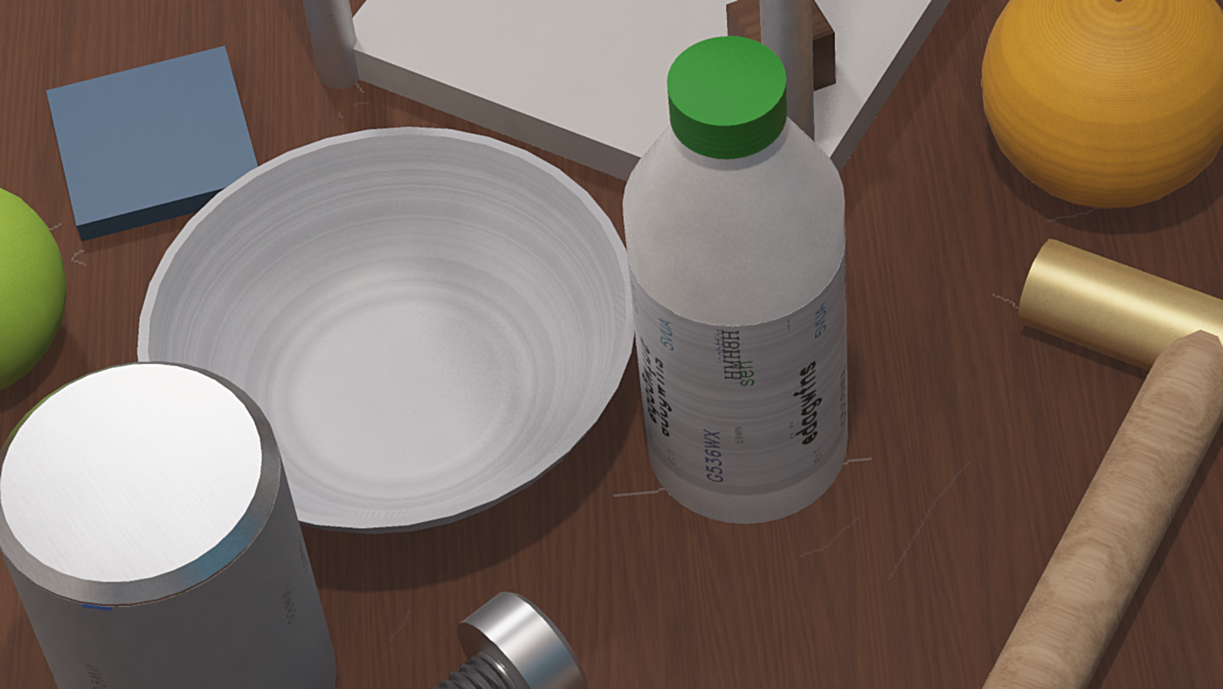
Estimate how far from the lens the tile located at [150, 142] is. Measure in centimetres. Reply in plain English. Close to 97.3 cm.
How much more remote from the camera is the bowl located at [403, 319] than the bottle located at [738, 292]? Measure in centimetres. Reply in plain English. About 13.4 cm.
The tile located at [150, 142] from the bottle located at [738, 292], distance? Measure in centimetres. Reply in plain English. Around 25.8 cm, point to point.
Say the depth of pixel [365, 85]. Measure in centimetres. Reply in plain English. Approximately 99.2 cm.
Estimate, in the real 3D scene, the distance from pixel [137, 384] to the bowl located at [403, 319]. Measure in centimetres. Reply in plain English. Straight line: 15.4 cm.
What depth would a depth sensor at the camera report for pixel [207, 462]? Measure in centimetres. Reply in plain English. The camera is 77.2 cm from pixel [207, 462].
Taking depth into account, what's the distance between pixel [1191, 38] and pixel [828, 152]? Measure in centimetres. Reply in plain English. 11.7 cm or so.
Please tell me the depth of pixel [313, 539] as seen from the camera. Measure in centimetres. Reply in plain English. The camera is 88.8 cm from pixel [313, 539].
